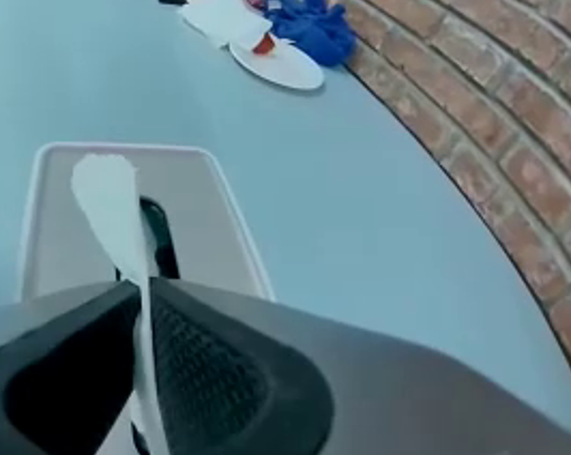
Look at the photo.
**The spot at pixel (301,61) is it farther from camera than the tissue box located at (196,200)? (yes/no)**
Yes.

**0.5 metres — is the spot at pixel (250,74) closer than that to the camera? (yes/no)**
Yes.

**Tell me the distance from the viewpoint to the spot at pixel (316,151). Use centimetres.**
About 37.8 centimetres.

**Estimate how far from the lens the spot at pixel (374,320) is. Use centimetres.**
About 28.4 centimetres.

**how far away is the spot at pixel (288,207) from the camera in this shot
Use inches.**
About 12.1 inches.

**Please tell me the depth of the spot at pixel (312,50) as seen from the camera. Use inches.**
About 20.4 inches.

